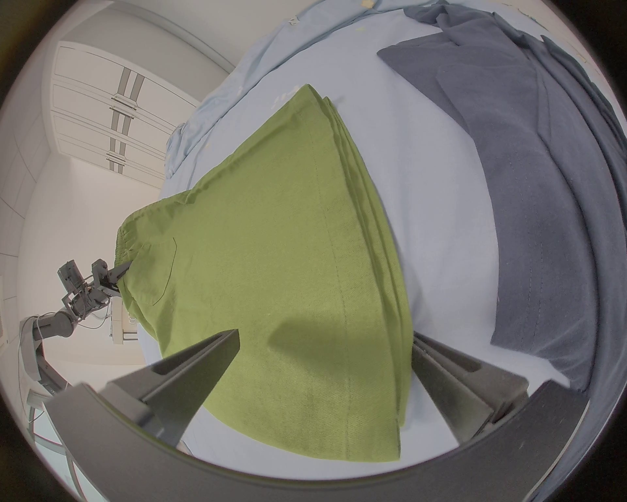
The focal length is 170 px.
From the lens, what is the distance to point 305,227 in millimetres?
110

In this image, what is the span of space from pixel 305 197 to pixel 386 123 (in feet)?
0.273

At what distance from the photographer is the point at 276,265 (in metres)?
0.117

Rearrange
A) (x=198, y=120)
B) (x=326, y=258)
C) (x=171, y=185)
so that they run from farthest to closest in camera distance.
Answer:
(x=171, y=185) → (x=198, y=120) → (x=326, y=258)

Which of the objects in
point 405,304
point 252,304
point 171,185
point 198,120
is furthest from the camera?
point 171,185

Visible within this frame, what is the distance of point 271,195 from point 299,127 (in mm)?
71

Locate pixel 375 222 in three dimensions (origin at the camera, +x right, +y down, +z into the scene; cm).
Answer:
(3.4, -1.6, 9.0)

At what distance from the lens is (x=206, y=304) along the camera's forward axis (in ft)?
0.494

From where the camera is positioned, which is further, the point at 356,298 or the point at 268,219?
the point at 268,219

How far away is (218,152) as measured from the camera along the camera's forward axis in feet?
0.922

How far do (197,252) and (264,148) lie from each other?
5.93 inches

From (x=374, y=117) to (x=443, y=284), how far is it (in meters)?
0.127

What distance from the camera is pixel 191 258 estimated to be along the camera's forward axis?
0.655 feet

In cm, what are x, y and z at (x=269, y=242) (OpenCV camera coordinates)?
(-3.3, -0.6, 12.6)

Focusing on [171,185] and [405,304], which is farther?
[171,185]

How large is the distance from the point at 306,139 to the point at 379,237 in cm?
10.6

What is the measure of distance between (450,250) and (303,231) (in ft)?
0.278

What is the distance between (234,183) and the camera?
180mm

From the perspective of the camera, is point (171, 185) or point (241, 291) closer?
point (241, 291)

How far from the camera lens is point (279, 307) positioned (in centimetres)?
10.6

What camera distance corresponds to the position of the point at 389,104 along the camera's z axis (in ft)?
0.332

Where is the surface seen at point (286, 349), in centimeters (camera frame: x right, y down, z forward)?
(-1.6, 5.7, 9.0)

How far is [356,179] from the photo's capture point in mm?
101
